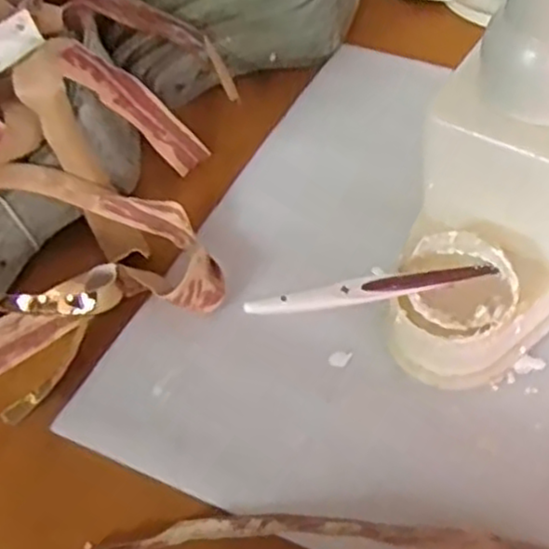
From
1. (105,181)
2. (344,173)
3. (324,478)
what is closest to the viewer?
(324,478)

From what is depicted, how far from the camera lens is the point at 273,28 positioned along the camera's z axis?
55.3 cm

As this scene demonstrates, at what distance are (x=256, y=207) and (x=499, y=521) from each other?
28.1 centimetres

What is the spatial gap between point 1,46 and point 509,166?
0.28m

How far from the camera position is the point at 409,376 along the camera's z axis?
0.40 meters

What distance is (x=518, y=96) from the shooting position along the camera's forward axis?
0.35m

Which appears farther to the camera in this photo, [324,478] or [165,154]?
[165,154]

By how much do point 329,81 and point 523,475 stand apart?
33.6cm

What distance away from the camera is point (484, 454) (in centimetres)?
36.3

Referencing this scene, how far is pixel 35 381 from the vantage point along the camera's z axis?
44.0 cm

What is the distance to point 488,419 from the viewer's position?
0.37 meters

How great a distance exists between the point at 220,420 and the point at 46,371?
4.33 inches

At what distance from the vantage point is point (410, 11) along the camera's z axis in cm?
63.2

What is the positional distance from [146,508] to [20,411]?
0.10 m

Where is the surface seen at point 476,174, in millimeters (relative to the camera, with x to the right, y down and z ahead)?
(109, -53, 370)

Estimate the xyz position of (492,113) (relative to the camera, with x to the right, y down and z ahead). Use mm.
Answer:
(115, -84, 363)

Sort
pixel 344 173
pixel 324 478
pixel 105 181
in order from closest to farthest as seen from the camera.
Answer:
pixel 324 478
pixel 105 181
pixel 344 173

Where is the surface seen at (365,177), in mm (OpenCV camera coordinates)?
(73, -76, 559)

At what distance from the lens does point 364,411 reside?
395 millimetres

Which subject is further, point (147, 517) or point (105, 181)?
point (105, 181)

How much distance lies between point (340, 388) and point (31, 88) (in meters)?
0.23

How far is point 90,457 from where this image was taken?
41.1 cm
